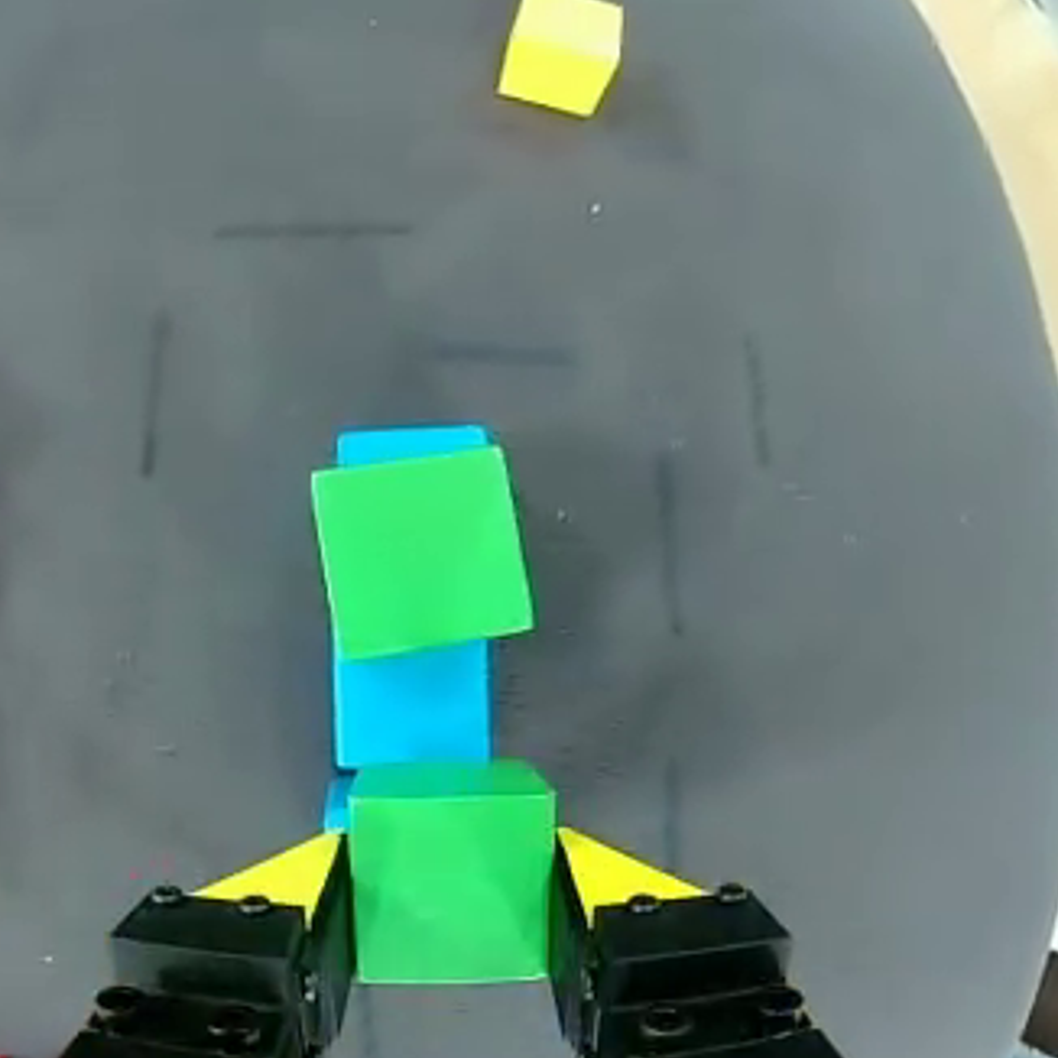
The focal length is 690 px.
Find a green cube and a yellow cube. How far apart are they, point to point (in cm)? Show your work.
Green cube: pixel (413, 533), depth: about 10.2 cm
Yellow cube: pixel (559, 53), depth: about 15.1 cm
Gap in the image plane: about 14.9 cm
Depth gap = 15.1 - 10.2 = 4.9 cm
Straight-line distance = sqrt(gap in the image plane^2 + depth gap^2) = sqrt(14.9^2 + 4.9^2) = 15.7 cm
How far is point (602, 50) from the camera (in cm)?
14.9
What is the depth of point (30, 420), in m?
0.146
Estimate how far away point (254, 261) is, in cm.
15.8
